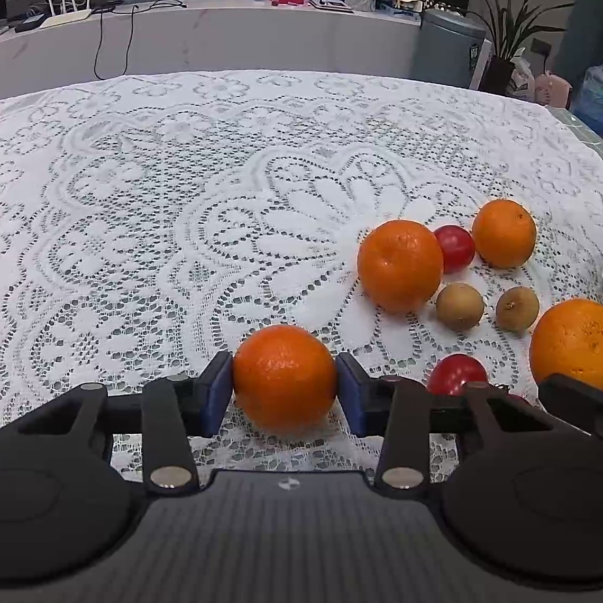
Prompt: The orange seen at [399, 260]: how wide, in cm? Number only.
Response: 4.7

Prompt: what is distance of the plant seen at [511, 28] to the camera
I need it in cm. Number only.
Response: 141.3

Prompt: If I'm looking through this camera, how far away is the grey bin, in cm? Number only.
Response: 118.7

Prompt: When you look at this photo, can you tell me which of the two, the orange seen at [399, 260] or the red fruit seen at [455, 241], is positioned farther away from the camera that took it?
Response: red fruit

